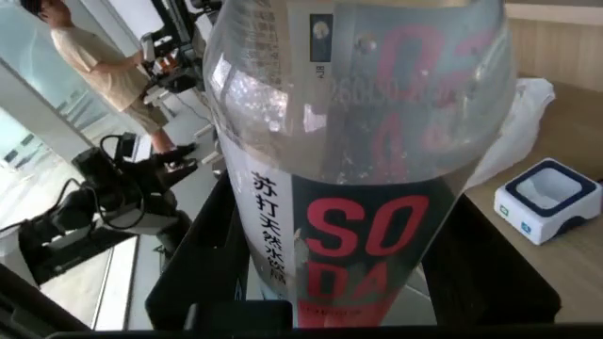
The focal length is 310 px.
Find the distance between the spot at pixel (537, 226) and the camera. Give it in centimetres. 46.5 cm.
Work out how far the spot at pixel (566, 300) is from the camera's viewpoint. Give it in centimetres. 42.2 cm.
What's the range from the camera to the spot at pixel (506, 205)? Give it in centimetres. 51.3 cm.
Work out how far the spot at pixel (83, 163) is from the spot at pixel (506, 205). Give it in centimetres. 77.4 cm.
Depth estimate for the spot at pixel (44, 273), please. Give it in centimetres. 61.7 cm.
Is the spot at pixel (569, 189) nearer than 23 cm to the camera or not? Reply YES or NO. NO.
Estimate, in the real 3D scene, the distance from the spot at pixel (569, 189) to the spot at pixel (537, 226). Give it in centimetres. 7.8 cm.
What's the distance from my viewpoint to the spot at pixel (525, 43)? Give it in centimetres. 71.4 cm.
